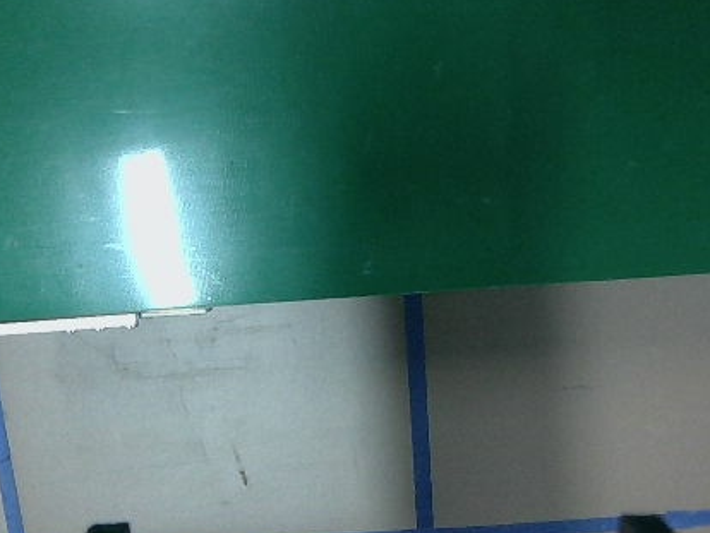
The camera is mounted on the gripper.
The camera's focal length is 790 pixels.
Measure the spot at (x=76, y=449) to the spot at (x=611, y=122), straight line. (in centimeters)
Straight line: 33.5cm.

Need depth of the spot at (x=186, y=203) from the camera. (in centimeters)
It's 35.3cm away.

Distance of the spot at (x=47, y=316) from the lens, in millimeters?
Its depth is about 361mm.

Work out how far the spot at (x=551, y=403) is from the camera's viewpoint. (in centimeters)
Approximately 45.2cm.

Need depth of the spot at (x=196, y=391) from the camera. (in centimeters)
Close to 44.5cm.

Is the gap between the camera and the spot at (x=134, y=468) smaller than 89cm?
Yes.

